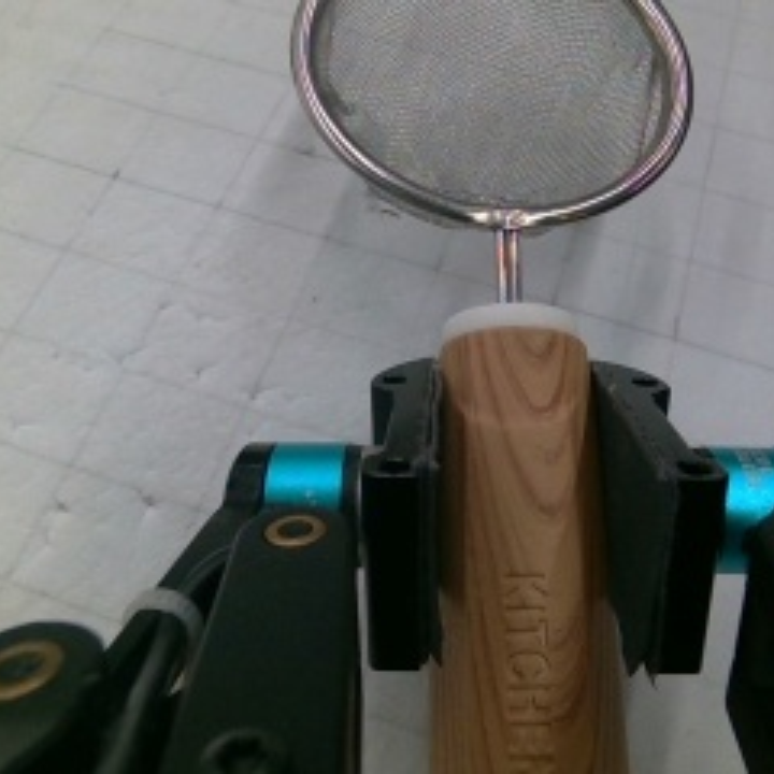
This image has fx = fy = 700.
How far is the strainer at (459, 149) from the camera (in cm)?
10.2
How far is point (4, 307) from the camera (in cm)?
13.1
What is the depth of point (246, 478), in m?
0.076
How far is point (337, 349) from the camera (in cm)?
13.0
